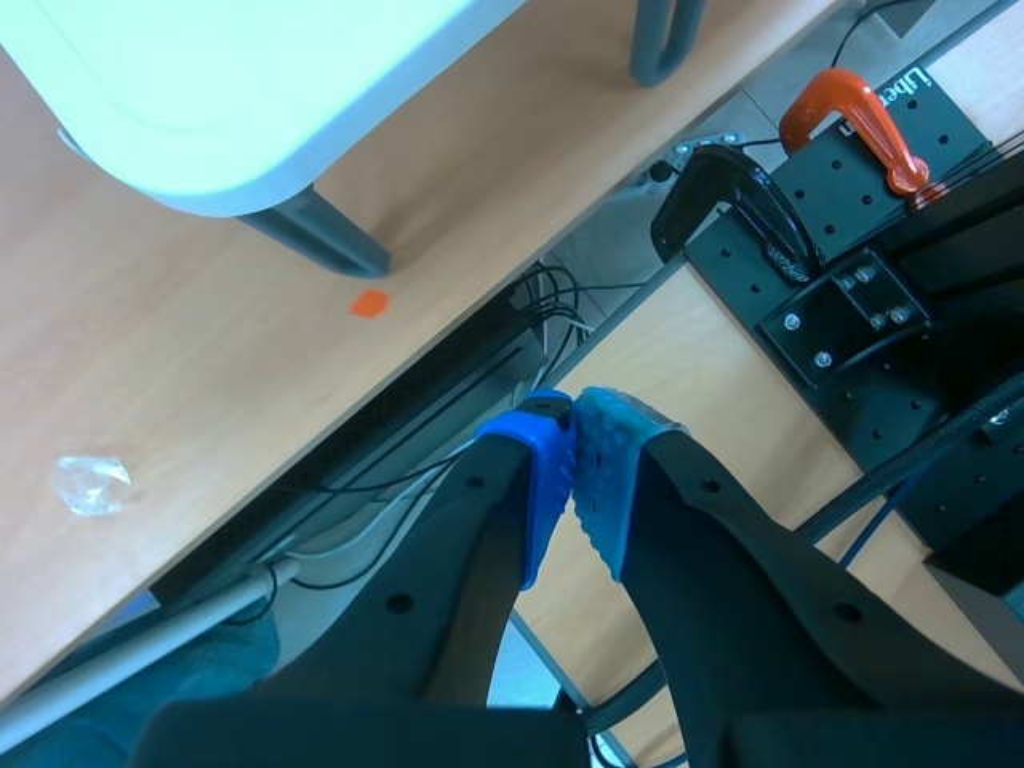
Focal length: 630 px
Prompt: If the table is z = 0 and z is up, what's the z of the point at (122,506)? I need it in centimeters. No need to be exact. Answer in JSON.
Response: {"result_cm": 0}

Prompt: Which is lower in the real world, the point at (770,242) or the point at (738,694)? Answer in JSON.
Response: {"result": "point at (770,242)"}

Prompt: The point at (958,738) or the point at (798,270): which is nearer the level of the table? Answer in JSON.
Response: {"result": "point at (798,270)"}

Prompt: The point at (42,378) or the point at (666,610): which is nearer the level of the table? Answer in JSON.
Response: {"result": "point at (42,378)"}

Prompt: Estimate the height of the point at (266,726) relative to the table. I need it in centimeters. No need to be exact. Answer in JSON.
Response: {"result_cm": 38}

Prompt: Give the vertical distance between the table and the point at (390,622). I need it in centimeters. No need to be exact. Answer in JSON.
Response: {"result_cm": 36}

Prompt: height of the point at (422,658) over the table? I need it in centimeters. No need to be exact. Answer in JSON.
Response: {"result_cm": 37}

